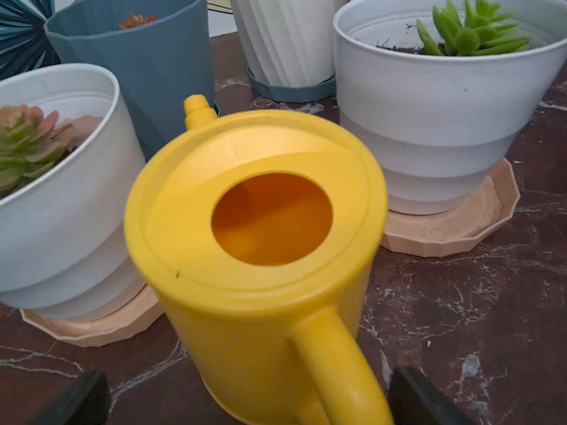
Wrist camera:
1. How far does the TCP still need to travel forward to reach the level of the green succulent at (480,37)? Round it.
Around 6 inches to go.
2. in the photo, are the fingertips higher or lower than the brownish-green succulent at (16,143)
In the photo, the fingertips appear lower than the brownish-green succulent at (16,143).
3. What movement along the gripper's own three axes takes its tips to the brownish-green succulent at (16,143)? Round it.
Move the gripper 5 inches to the left, 1 inch up and 4 inches forward.
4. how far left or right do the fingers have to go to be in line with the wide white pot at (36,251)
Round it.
Approximately 4 inches to the left.
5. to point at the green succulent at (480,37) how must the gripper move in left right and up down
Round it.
Shift 5 inches to the right and 3 inches up.
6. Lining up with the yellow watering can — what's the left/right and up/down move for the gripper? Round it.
The move is 0 inches to the right and 1 inch up.
